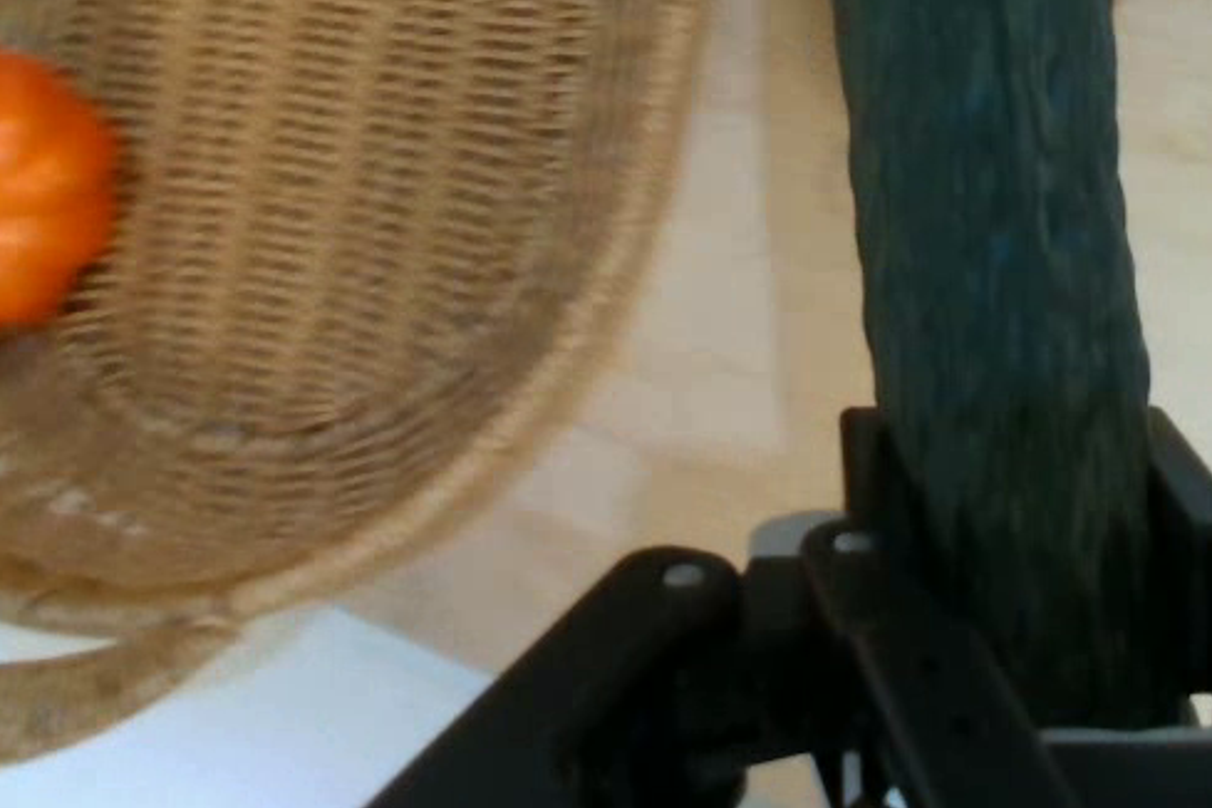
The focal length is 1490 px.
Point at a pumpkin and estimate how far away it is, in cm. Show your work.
Pixel: (23, 147)
Endpoints: (27, 58), (27, 323)
Size in the image = 323 − 58 = 265 px
Real size ≈ 7.2 cm
Distance from the camera = focal length × real size / size in the image = 1490 × 7.2 / 265 = 40.5 cm
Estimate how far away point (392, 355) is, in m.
0.417
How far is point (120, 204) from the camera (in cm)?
44.0
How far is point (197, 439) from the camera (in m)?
0.426
